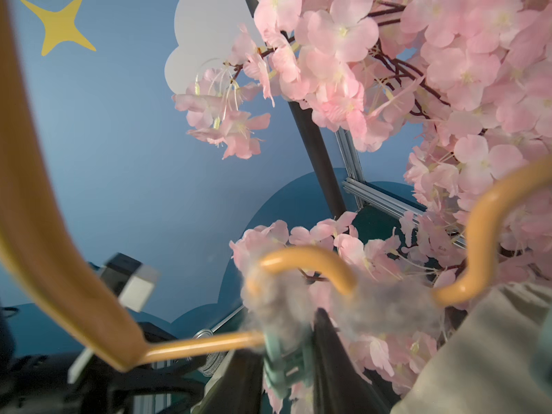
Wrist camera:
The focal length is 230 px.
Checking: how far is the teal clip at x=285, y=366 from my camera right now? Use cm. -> About 7.9 cm
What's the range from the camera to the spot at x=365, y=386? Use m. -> About 0.066 m
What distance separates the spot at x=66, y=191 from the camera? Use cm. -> About 50.9 cm
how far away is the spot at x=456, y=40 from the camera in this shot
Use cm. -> About 14.1 cm
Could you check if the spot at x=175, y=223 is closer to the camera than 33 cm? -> No
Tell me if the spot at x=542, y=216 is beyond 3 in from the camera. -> Yes
